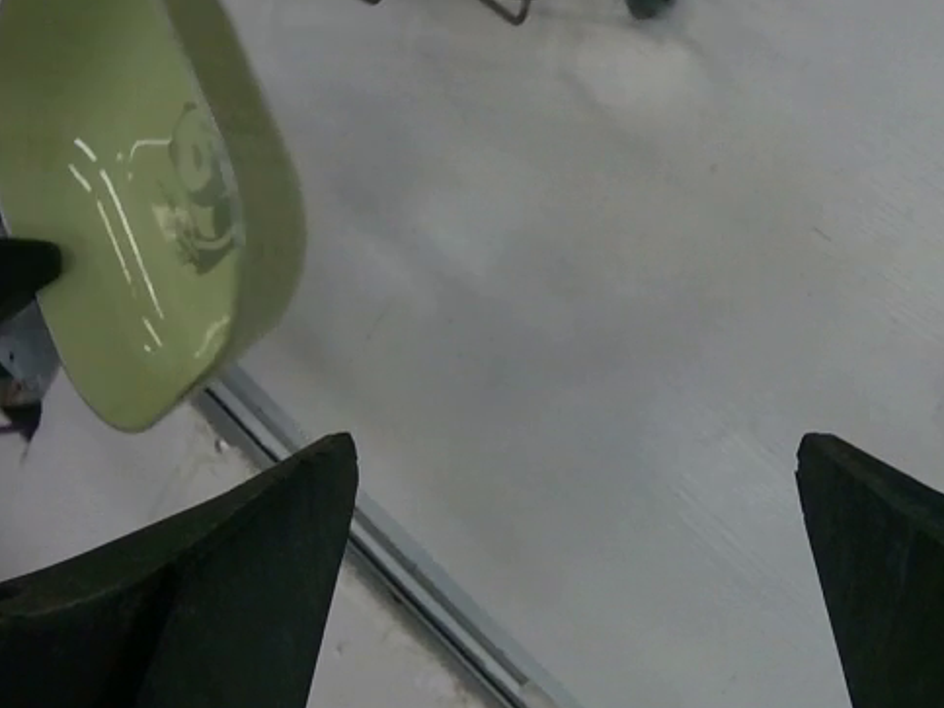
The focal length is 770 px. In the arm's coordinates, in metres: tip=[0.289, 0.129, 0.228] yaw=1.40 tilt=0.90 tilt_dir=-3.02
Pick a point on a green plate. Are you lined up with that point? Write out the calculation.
Green plate: pixel (135, 174)
Going straight down, the gripper lands at: (746, 381)
Error right in the picture ≈ -0.183 m
Error up in the picture ≈ 0.081 m
Picture right, in the arm's axes = (cos(yaw), sin(yaw)) = (cos(1.40), sin(1.40)) = (0.170, 0.985)
Picture up, in the arm's axes = (-sin(yaw), cos(yaw)) = (-0.985, 0.170)
Move = error right * picture right + error up * picture up = -0.183 * (0.170, 0.985) + 0.081 * (-0.985, 0.170) = (-0.111, -0.166) m
New position = tip + move = (0.289, 0.129) + (-0.111, -0.166) = (0.178, -0.037) m
Distance to move = sqrt((-0.111)^2 + (-0.166)^2) = 0.200 m
Lined up (within 0.02 m)? 0.200 >= 0.02, so no
